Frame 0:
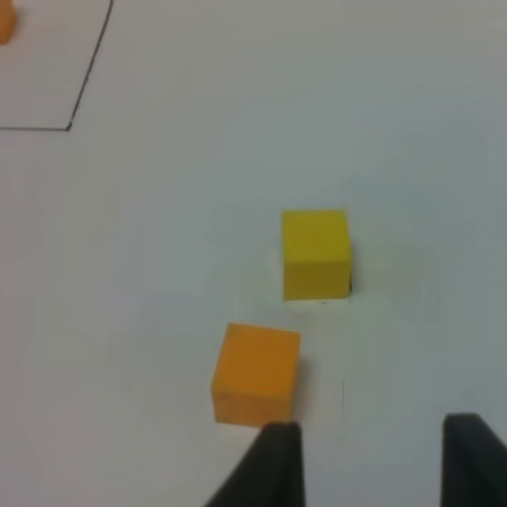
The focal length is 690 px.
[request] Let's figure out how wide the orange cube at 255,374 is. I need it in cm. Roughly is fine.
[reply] 4
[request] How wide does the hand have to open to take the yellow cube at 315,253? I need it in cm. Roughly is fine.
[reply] 4
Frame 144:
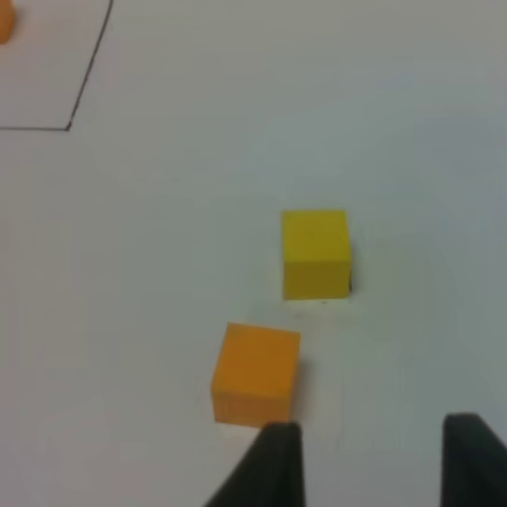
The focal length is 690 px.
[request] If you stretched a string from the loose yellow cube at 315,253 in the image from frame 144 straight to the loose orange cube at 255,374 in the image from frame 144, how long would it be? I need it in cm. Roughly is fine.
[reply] 8
